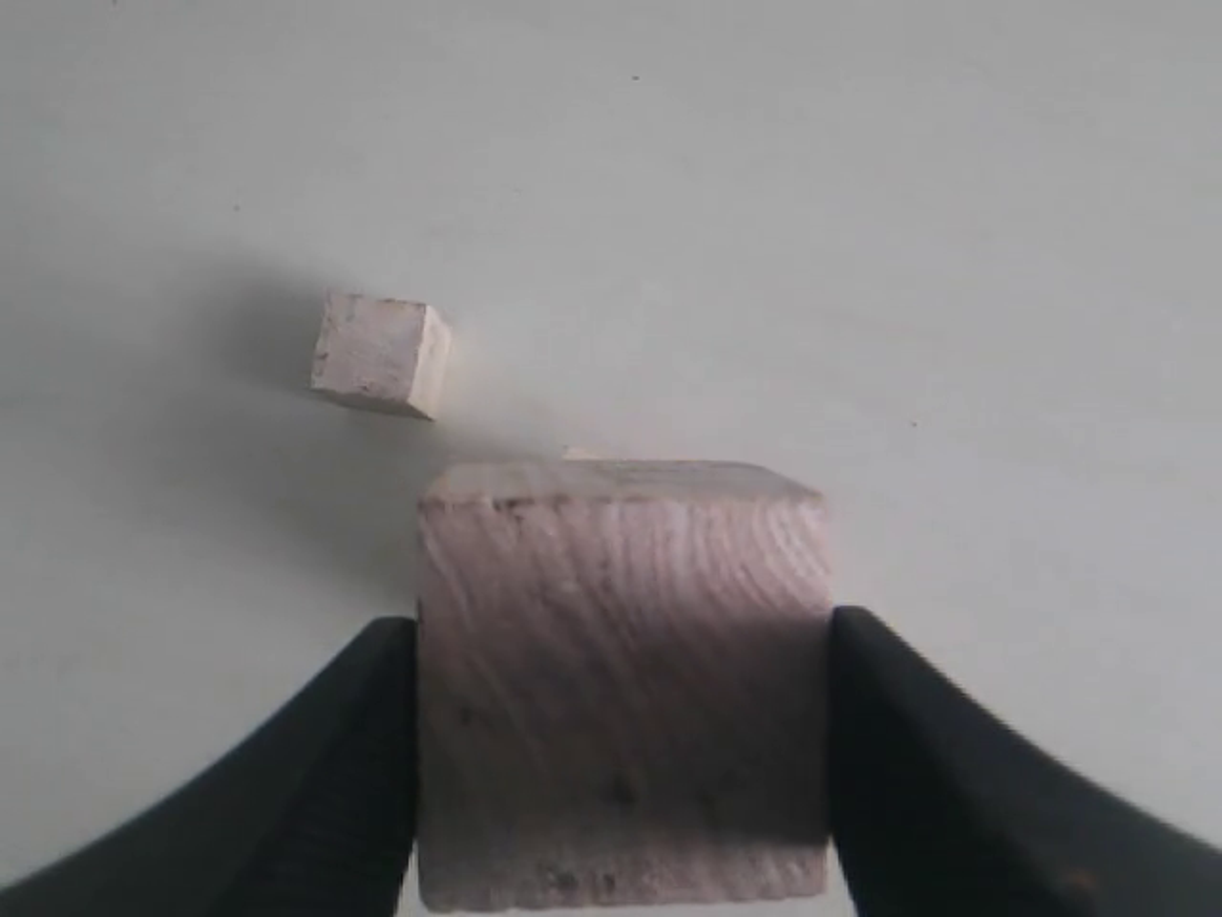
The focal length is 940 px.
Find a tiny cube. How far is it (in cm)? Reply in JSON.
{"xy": [384, 348], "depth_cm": 35.2}
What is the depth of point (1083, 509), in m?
0.364
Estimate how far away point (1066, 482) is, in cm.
36.6
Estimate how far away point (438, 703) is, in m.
0.105
